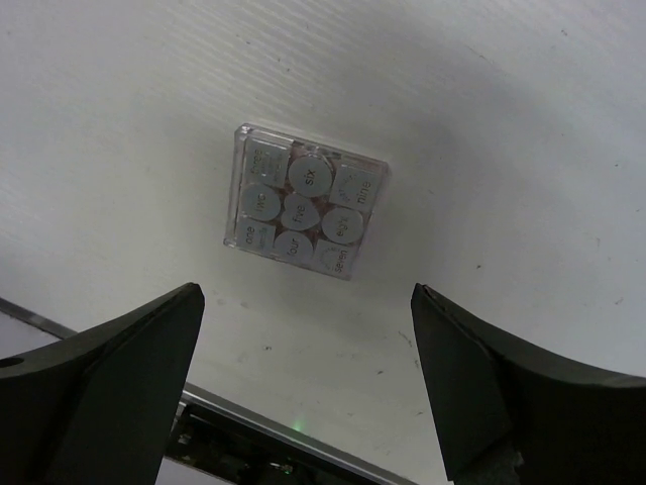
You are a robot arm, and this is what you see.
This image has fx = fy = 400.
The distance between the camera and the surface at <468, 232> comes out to 195 mm.
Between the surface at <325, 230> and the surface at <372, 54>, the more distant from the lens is the surface at <325, 230>.
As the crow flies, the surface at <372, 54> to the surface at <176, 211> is 129 mm.
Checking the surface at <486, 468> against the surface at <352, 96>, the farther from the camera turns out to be the surface at <352, 96>.
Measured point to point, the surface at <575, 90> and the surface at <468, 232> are 74 mm apart.
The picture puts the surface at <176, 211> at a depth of 215 mm.
